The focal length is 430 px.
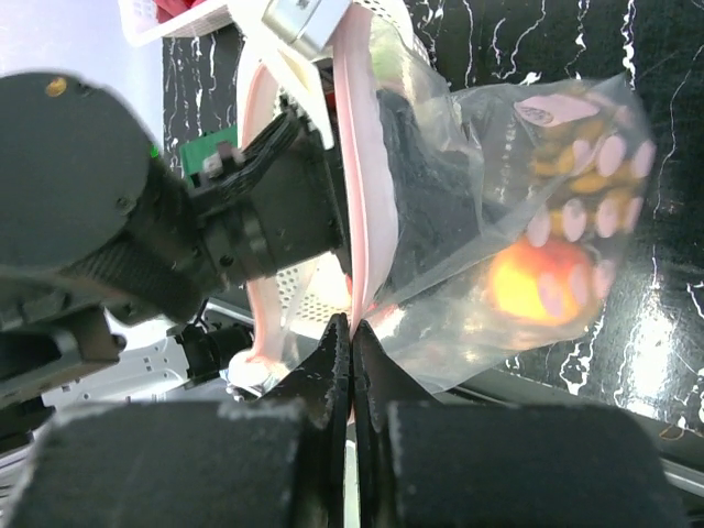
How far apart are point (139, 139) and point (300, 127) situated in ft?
0.239

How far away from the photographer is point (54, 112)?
0.118 metres

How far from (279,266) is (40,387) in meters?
0.106

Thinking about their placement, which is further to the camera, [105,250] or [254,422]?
[105,250]

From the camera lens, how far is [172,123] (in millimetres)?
764

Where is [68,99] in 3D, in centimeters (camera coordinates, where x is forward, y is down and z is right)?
(12.0, -4.8, -8.1)

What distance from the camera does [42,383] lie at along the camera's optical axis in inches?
6.52

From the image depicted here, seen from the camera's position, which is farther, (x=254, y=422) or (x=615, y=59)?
(x=615, y=59)

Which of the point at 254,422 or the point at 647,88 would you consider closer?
the point at 254,422

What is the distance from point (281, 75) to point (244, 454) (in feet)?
0.492

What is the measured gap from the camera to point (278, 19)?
13.8 centimetres

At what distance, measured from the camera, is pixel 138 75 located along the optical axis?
30.82 inches

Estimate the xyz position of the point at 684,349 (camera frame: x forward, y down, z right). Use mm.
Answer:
(352, 67, 271)

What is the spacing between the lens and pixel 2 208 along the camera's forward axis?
0.365ft

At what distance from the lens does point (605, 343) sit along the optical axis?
1.269 ft

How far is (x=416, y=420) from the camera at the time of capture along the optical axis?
0.033 meters
